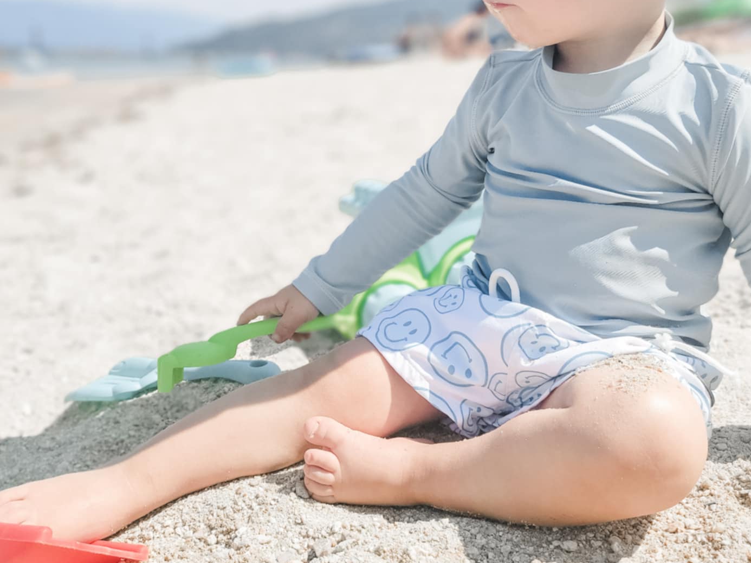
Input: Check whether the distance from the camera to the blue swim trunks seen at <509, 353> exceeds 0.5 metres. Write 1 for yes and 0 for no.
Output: 1
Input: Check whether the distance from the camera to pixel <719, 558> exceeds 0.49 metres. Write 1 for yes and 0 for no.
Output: 1
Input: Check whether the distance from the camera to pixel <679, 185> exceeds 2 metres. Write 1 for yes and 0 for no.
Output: 0
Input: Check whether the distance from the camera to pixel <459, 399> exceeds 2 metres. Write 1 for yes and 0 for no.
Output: 0
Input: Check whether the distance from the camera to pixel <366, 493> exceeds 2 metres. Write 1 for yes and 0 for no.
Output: 0
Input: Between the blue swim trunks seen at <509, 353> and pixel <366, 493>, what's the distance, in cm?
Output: 13.0 centimetres
